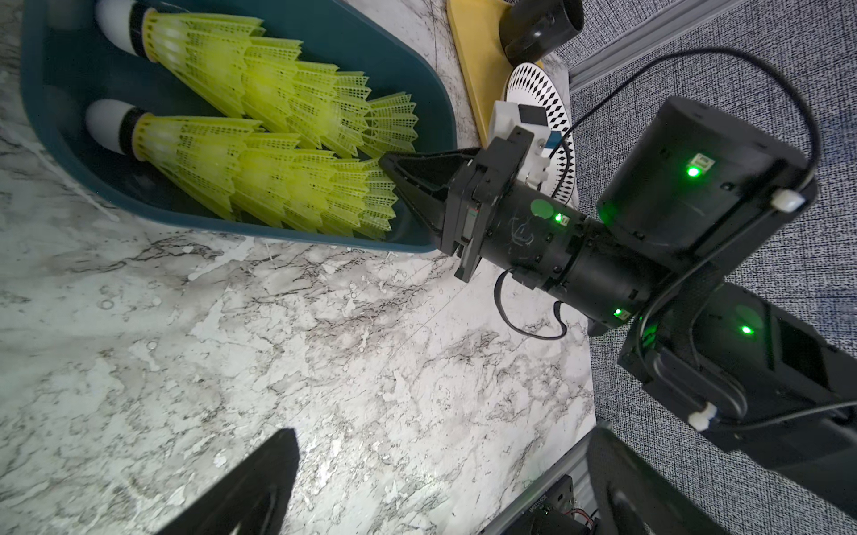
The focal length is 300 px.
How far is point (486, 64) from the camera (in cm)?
42.2
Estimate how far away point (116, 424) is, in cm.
16.9
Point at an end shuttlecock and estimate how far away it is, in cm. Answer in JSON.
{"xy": [111, 116], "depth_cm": 15.9}
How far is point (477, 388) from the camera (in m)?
0.371
